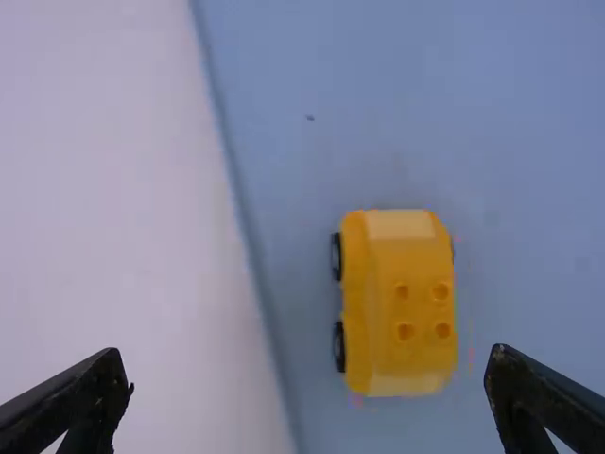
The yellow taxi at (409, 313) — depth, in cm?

Looks like 16.1cm.

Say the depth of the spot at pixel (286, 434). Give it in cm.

Close to 21.5cm.

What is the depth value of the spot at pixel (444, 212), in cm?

22.7cm or so.

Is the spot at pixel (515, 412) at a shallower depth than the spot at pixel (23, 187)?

yes

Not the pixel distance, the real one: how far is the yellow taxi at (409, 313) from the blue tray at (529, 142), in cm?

approx 15.3cm

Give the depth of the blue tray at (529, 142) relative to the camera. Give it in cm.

Looks like 23.4cm.

